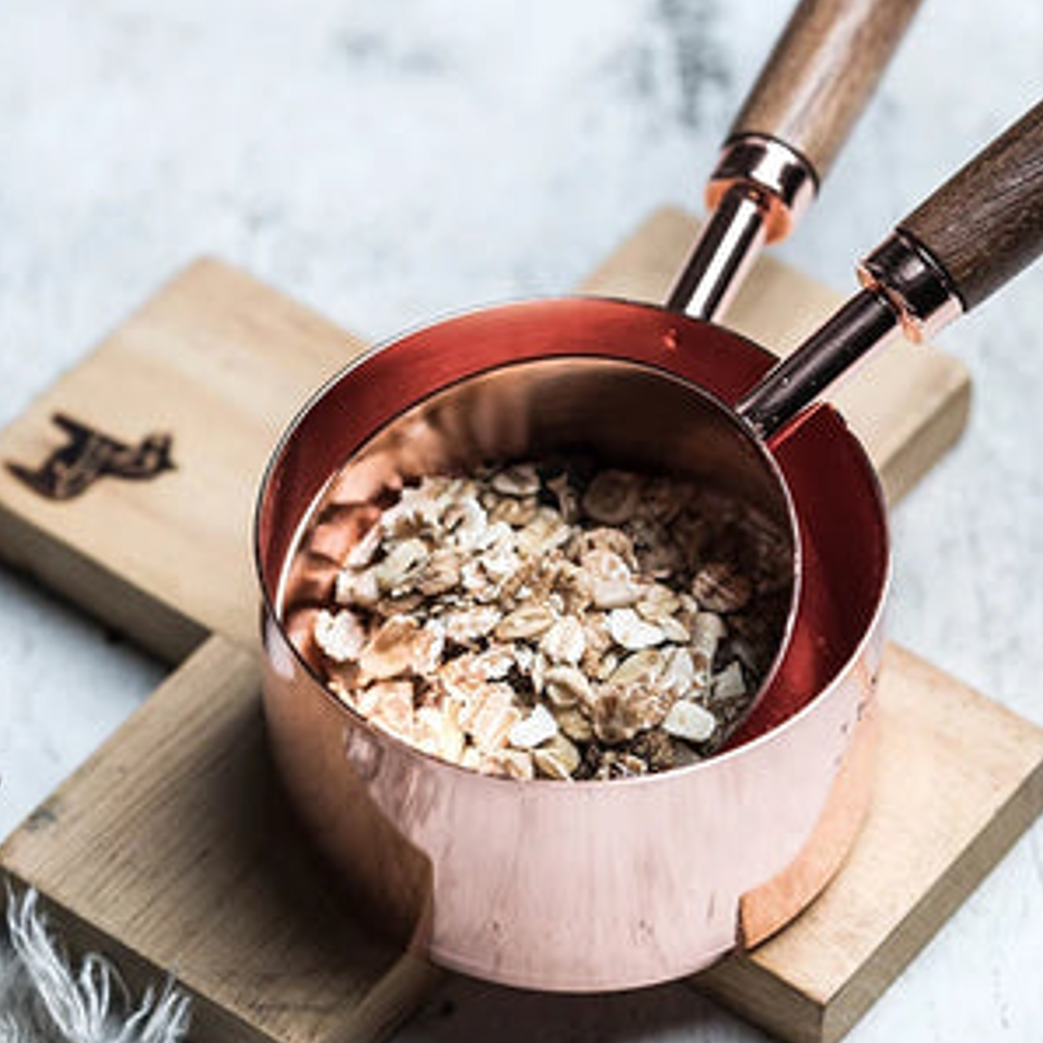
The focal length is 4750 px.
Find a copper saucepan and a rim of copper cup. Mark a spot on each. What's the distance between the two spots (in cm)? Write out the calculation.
Copper saucepan: at (509, 372), depth ≈ 62.1 cm
Rim of copper cup: at (680, 379), depth ≈ 61.1 cm
Gap across the image ≈ 2.2 cm
Depth gap = 62.1 − 61.1 = 1.0 cm
Distance = √(gap across the image² + depth gap²) = √(2.2² + 1.0²) = 2.4 cm
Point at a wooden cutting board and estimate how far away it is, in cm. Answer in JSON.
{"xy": [201, 747], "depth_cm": 62.5}
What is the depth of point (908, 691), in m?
0.624
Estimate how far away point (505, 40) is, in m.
0.742
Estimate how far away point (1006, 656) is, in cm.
65.2
